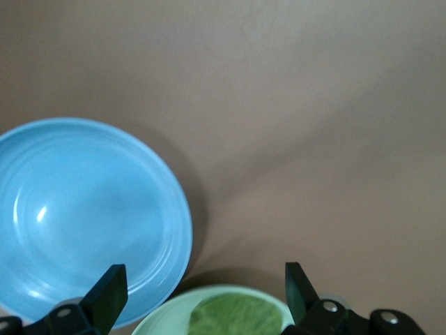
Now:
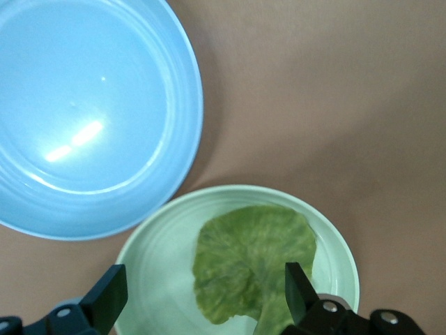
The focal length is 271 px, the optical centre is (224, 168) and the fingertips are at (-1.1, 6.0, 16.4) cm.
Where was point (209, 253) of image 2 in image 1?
[197, 332]
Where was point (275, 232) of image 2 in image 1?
[250, 312]
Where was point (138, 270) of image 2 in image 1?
out of view
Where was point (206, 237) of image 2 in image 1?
[195, 319]
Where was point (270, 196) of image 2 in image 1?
[245, 291]
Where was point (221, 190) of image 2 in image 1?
[207, 291]
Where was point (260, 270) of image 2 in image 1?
out of view
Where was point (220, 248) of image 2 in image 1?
[206, 328]
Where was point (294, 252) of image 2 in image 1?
[265, 328]
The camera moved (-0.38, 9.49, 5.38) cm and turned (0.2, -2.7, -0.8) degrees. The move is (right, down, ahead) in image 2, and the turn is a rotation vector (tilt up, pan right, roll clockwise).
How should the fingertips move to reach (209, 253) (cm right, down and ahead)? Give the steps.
In image 1: (197, 332)
Lens distortion: small
Without the rotation = (197, 332) rotated by (-0.2, 2.7, 0.8) degrees = (208, 332)
Parallax in y = 332 - 253 = 79 px
Pixels from centre = 332 - 168 = 164 px
Depth = (focal length * move down - pixels from centre * move ahead) / parallax = (271 * 9.49 - 164 * 5.38) / 79 = (2571.79 - 882.32) / 79 = 1689.47 / 79 = 21.4 cm
Right of the camera = (x - centre x) * depth / focal length = (209 - 224) * 21.4 / 271 = -1.2 cm
Down from the camera = (y - centre y) * depth / focal length = (253 - 168) * 21.4 / 271 = 6.7 cm
Offset = (right, down, depth) - fingertips = (-1.2, 6.7, 21.4) - (-1.1, 6.0, 16.4) = (-0.1, 0.7, 5.0) cm
Between the fingers? no
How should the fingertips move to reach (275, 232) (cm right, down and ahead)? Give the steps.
In image 1: (250, 312)
Lens distortion: small
Without the rotation = (250, 312) rotated by (-0.2, 2.7, 0.8) degrees = (261, 314)
Parallax in y = 314 - 232 = 82 px
Pixels from centre = 314 - 168 = 146 px
Depth = (focal length * move down - pixels from centre * move ahead) / parallax = (271 * 9.49 - 146 * 5.38) / 82 = (2571.79 - 785.48) / 82 = 1786.31 / 82 = 21.8 cm
Right of the camera = (x - centre x) * depth / focal length = (275 - 224) * 21.8 / 271 = 4.1 cm
Down from the camera = (y - centre y) * depth / focal length = (232 - 168) * 21.8 / 271 = 5.1 cm
Offset = (right, down, depth) - fingertips = (4.1, 5.1, 21.8) - (-1.1, 6.0, 16.4) = (5.2, -0.9, 5.4) cm
Between the fingers? no
